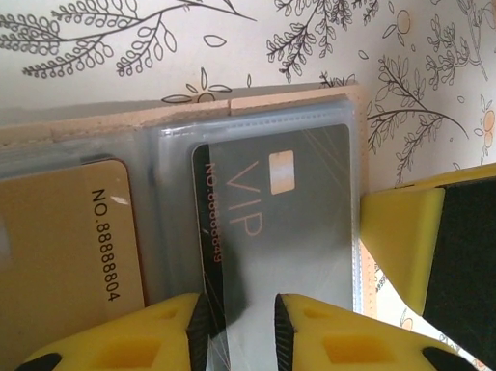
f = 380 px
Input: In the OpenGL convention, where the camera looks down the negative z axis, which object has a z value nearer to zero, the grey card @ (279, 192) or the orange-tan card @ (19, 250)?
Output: The orange-tan card.
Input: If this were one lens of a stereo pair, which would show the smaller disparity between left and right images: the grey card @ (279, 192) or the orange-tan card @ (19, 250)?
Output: The grey card.
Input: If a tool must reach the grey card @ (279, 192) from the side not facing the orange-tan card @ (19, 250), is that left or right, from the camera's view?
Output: Right.
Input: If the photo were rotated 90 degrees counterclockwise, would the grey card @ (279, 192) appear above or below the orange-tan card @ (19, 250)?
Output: Above.
